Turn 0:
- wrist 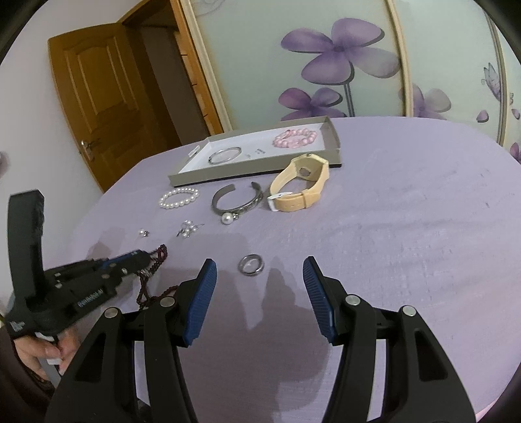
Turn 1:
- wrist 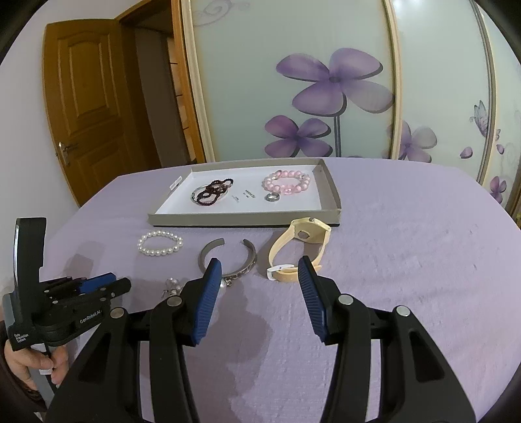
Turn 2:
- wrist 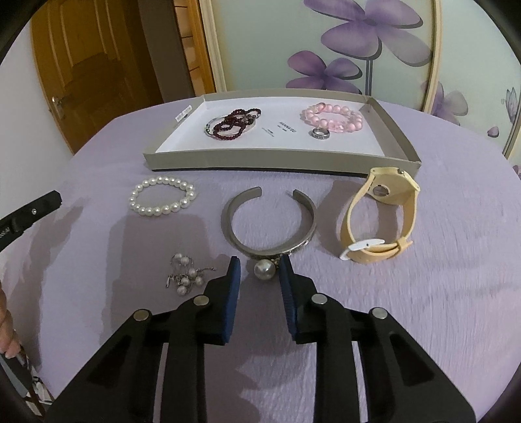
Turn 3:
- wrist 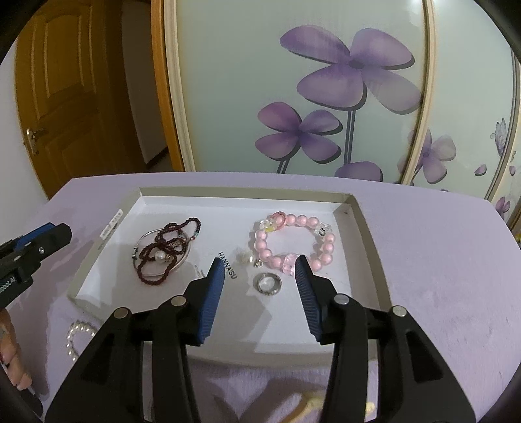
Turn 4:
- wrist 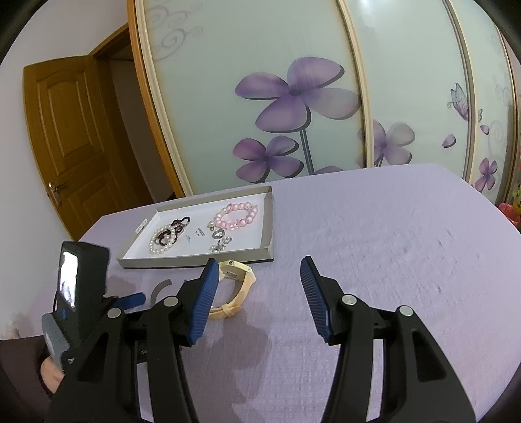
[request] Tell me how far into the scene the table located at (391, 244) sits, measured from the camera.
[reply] 23.5 cm.
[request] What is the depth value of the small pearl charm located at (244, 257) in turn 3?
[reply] 19.6 cm or so.
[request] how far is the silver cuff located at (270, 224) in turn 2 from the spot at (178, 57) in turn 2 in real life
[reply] That's roughly 258.3 cm.
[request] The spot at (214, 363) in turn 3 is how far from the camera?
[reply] Roughly 11.6 cm from the viewpoint.
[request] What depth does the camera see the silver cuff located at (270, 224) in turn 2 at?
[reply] Looks like 15.0 cm.
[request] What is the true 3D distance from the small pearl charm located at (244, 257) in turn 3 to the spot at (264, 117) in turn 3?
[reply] Roughly 49.8 cm in a straight line.
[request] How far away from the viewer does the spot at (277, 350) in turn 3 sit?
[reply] 12.5 cm or so.
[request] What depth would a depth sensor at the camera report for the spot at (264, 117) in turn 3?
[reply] The camera is 56.7 cm from the spot at (264, 117) in turn 3.
